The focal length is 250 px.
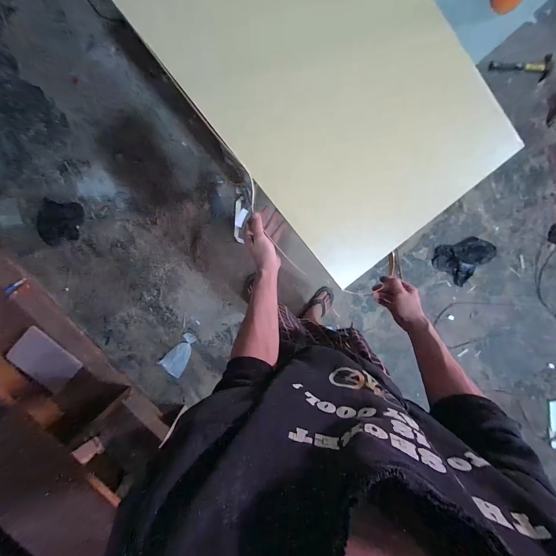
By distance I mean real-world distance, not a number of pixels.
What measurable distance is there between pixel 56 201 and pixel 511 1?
1774mm

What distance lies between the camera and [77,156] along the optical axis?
1278 mm

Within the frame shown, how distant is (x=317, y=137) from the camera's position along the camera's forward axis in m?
0.60

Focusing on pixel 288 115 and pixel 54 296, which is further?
pixel 54 296

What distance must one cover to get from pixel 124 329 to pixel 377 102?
158.2 cm

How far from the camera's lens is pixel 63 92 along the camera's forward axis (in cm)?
119.6

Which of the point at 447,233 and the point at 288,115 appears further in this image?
the point at 447,233

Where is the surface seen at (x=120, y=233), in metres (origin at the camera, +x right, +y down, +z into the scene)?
(-0.865, -0.242, 1.374)

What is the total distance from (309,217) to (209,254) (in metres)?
0.87

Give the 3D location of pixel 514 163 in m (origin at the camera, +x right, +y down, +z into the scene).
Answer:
(1.293, -0.624, 1.364)

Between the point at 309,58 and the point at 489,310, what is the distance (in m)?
1.64

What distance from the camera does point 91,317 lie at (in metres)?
1.41

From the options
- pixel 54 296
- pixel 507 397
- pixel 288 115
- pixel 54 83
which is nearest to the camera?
pixel 288 115

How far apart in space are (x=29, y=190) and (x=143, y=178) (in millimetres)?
505

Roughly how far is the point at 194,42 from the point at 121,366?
158.3 centimetres

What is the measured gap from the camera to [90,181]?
4.328 ft

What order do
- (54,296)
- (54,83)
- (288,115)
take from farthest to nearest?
(54,296)
(54,83)
(288,115)

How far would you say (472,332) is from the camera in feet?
4.83

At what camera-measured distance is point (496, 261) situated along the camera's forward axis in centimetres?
141.3

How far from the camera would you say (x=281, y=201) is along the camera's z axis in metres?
0.64

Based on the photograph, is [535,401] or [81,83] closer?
[81,83]

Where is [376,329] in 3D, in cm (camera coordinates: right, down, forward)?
(57.2, 30.0, 144.8)

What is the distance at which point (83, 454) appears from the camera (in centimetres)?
135.4
